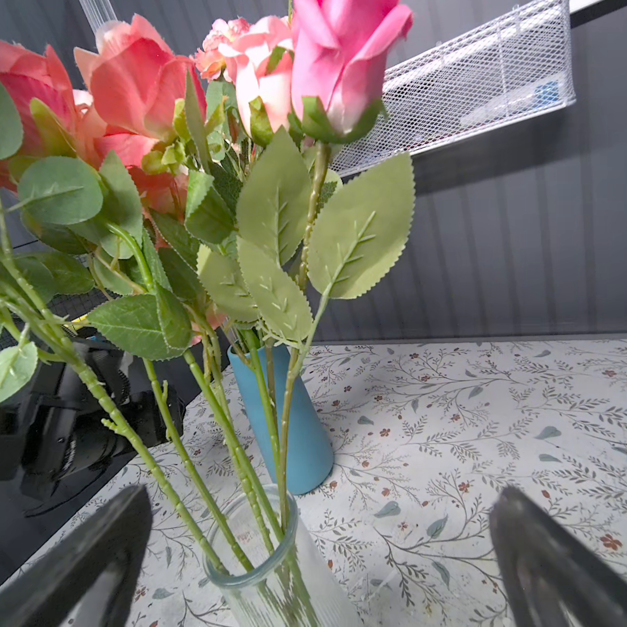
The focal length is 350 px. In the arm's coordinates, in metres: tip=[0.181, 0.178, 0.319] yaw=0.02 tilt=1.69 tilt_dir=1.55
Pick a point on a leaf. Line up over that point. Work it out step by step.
Leaf: at (365, 218)
Where the gripper would land: below the image
Offset right in the image ≈ 0.040 m
Offset up in the image ≈ 0.093 m
Image right, in the arm's axes = (cos(yaw), sin(yaw)) = (cos(0.02), sin(0.02)) = (1.000, 0.020)
Image up, in the arm's axes = (-sin(yaw), cos(yaw)) = (-0.020, 1.000)
Move = offset right × image right + offset up × image up = 0.040 × (1.000, 0.020) + 0.093 × (-0.020, 1.000) = (0.038, 0.094) m
New position = tip + move = (0.181, 0.178) + (0.038, 0.094) = (0.219, 0.272) m
Distance to move = √(0.038² + 0.094²) = 0.101 m
Lined up to begin with (within 0.02 m)? 0.101 ≥ 0.02, so no
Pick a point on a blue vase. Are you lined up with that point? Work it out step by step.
Blue vase: at (310, 449)
Where the gripper would land: below the image
Offset right in the image ≈ -0.092 m
Offset up in the image ≈ 0.317 m
Image right, in the arm's axes = (cos(yaw), sin(yaw)) = (cos(0.02), sin(0.02)) = (1.000, 0.020)
Image up, in the arm's axes = (-sin(yaw), cos(yaw)) = (-0.020, 1.000)
Move = offset right × image right + offset up × image up = -0.092 × (1.000, 0.020) + 0.317 × (-0.020, 1.000) = (-0.098, 0.315) m
New position = tip + move = (0.181, 0.178) + (-0.098, 0.315) = (0.083, 0.493) m
Distance to move = √((-0.098)² + 0.315²) = 0.330 m
Lined up (within 0.02 m)? 0.330 ≥ 0.02, so no
